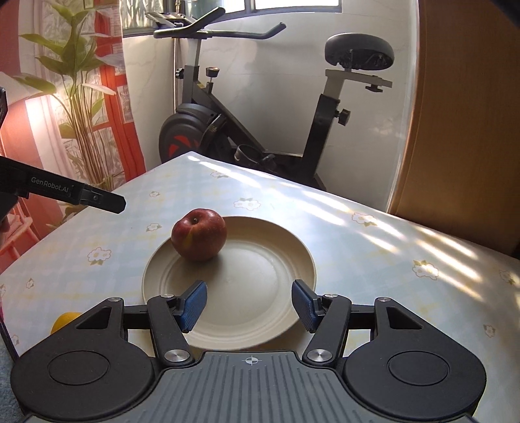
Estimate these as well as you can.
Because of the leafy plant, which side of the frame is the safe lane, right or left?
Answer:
Right
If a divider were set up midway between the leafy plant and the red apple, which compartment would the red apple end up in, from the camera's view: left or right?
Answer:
Right
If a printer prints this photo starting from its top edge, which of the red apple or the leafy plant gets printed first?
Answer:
The leafy plant
